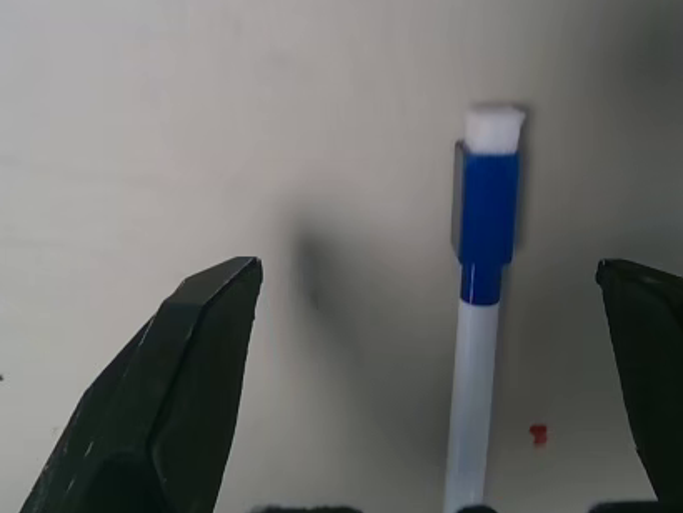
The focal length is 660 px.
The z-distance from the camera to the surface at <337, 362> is 15 cm.
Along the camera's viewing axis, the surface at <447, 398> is 16 cm out.
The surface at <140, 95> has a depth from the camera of 13 cm.
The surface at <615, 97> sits 13 cm from the camera.
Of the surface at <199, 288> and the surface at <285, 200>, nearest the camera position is the surface at <199, 288>.
